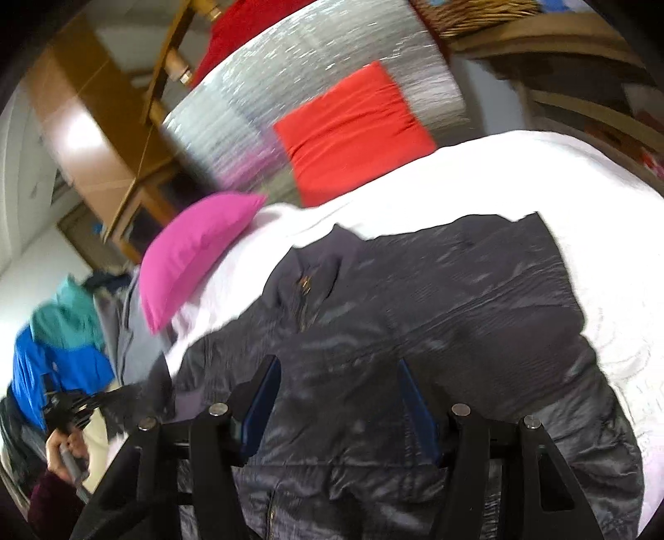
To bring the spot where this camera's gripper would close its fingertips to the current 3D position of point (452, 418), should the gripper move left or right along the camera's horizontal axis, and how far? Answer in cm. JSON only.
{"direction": "right", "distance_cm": 3.7}

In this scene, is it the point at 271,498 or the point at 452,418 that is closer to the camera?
the point at 452,418

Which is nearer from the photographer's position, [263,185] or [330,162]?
[330,162]

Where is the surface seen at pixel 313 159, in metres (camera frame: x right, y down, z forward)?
(-0.067, -0.369, 0.635)

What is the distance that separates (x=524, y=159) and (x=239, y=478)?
0.57 meters

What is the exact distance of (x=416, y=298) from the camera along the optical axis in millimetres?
215

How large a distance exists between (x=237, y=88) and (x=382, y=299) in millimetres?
847

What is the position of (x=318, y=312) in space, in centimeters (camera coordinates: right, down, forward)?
(-2.1, 2.2, 28.2)

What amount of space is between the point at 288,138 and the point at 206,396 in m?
0.73

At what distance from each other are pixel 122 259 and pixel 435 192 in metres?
1.22

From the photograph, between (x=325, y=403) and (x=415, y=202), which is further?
(x=415, y=202)

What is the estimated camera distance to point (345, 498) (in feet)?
0.42

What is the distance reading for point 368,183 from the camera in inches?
20.53

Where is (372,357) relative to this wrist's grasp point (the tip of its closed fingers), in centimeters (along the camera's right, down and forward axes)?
(2.8, 1.7, 7.4)

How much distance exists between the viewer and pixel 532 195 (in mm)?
236

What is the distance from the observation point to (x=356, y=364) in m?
0.21

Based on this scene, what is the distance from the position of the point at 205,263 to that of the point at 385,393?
48.7cm

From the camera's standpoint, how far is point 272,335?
0.30 m

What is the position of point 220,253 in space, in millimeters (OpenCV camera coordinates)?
(-264, -88, 530)

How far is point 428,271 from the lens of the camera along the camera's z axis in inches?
8.82

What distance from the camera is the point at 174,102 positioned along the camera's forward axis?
655 millimetres

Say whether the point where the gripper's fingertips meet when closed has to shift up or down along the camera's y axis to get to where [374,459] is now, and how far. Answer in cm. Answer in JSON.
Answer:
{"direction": "down", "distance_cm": 7.3}

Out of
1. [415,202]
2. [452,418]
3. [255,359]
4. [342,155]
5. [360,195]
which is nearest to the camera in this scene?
[452,418]

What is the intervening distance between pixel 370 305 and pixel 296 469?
0.16 metres

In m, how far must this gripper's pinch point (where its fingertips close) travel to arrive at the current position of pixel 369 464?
0.08

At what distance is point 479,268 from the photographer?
0.610ft

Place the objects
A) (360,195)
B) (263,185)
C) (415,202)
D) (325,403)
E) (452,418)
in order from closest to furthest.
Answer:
1. (452,418)
2. (325,403)
3. (415,202)
4. (360,195)
5. (263,185)
